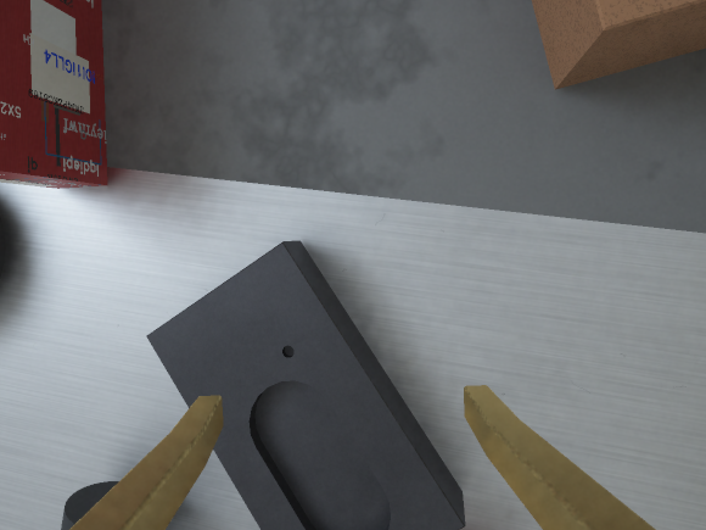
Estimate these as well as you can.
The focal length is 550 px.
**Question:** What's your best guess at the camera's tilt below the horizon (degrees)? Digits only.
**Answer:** 81

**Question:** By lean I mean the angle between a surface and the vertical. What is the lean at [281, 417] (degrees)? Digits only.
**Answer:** 90

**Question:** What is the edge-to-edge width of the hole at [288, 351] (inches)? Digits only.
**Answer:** 0.2

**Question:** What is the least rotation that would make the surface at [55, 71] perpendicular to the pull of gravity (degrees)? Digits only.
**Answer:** 90

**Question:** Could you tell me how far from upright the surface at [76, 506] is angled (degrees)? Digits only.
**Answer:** 0

